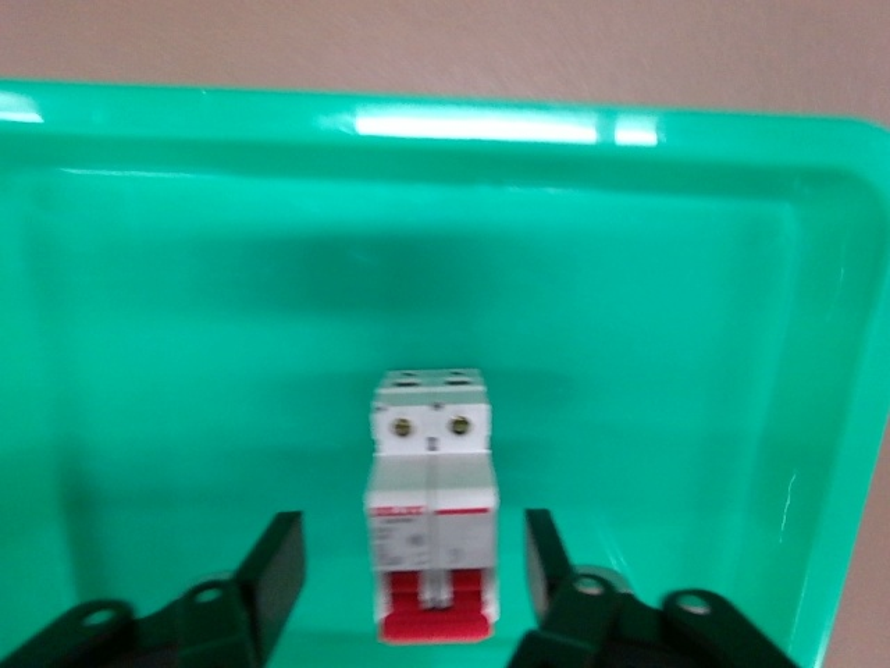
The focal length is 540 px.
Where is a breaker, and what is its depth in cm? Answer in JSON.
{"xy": [431, 500], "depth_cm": 14.9}
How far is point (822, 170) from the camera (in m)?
0.160
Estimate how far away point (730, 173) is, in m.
0.169
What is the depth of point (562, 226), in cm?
19.2
